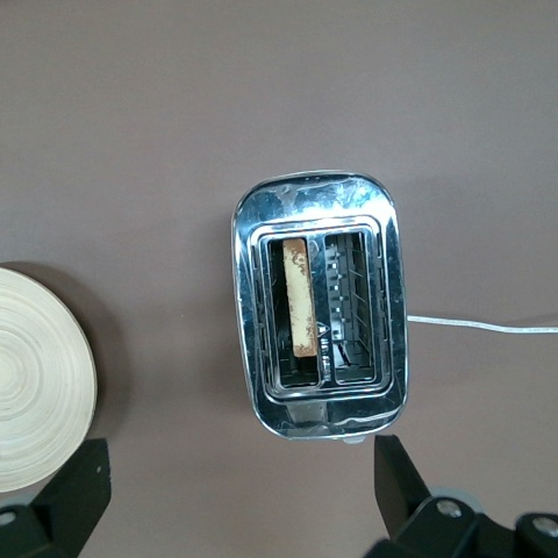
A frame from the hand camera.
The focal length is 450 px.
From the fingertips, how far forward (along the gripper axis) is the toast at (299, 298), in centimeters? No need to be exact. Roughly 25 cm ahead of the tips.
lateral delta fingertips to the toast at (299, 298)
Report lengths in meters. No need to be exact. For the toast at (299, 298): 0.04 m to the right.
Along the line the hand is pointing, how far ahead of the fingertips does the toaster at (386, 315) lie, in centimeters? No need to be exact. 25 cm or so.
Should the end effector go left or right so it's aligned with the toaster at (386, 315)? The answer is right.
